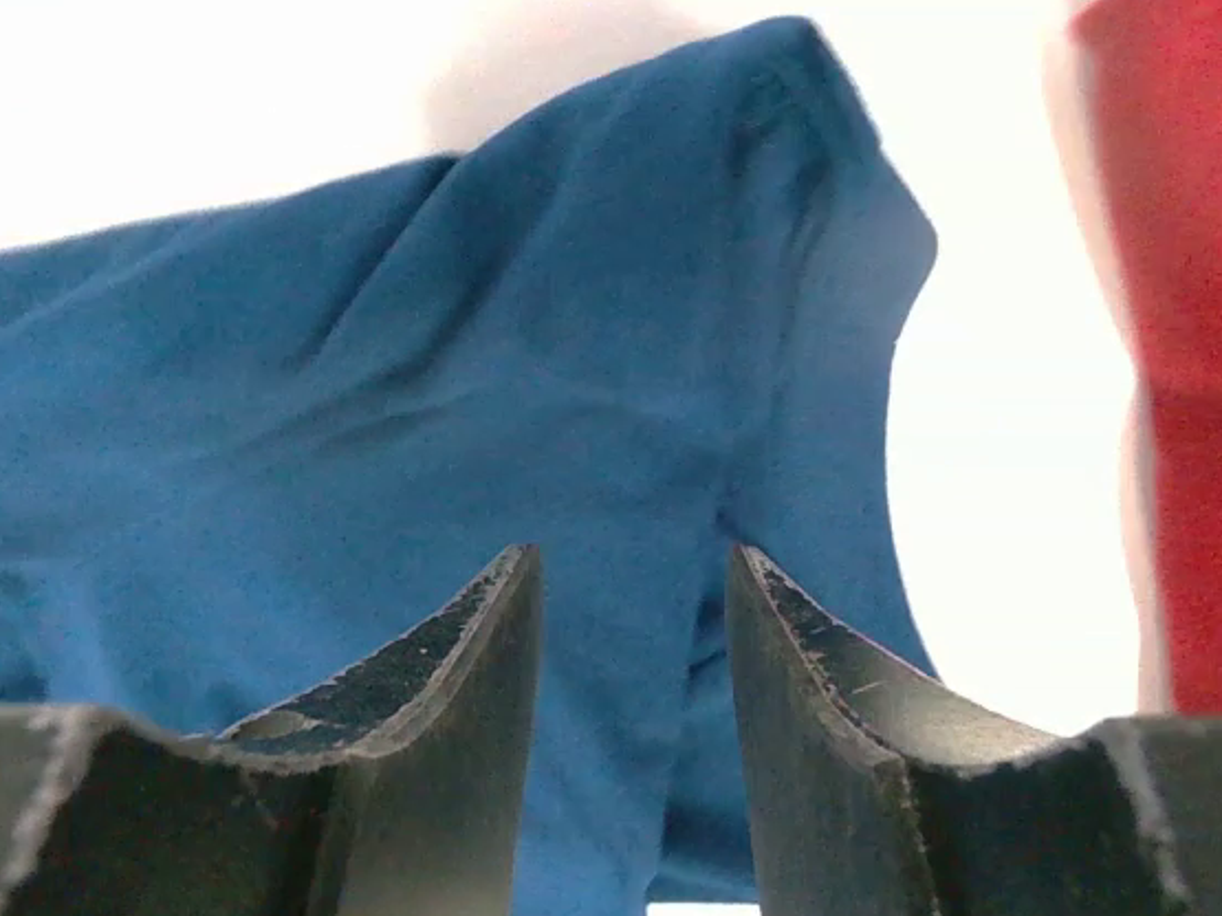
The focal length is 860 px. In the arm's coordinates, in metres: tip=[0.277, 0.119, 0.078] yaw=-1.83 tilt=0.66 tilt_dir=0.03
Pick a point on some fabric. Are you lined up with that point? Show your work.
Fabric: at (1207, 47)
Spot straight below the gripper: (670, 471)
Offset right in the picture ≈ 0.093 m
Offset up in the picture ≈ 0.084 m
Picture right, in the arm's axes = (cos(yaw), sin(yaw)) = (cos(-1.83), sin(-1.83)) = (-0.256, -0.967)
Picture up, in the arm's axes = (-sin(yaw), cos(yaw)) = (0.967, -0.256)
Move = offset right × picture right + offset up × picture up = 0.093 × (-0.256, -0.967) + 0.084 × (0.967, -0.256) = (0.057, -0.111) m
Target = tip + move = (0.277, 0.119) + (0.057, -0.111) = (0.334, 0.008) m
Distance to move = √(0.057² + (-0.111)²) = 0.125 m
Lined up (within 0.02 m)? 0.125 ≥ 0.02, so no
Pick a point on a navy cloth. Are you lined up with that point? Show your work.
Navy cloth: at (227, 441)
Spot straight below the gripper: (670, 471)
Offset right in the picture ≈ -0.109 m
Offset up in the picture ≈ 0.004 m
Picture right, in the arm's axes = (cos(yaw), sin(yaw)) = (cos(-1.83), sin(-1.83)) = (-0.256, -0.967)
Picture up, in the arm's axes = (-sin(yaw), cos(yaw)) = (0.967, -0.256)
Move = offset right × picture right + offset up × picture up = -0.109 × (-0.256, -0.967) + 0.004 × (0.967, -0.256) = (0.032, 0.104) m
Target = tip + move = (0.277, 0.119) + (0.032, 0.104) = (0.309, 0.223) m
Distance to move = √(0.032² + 0.104²) = 0.109 m
Lined up (within 0.02 m)? 0.109 ≥ 0.02, so no
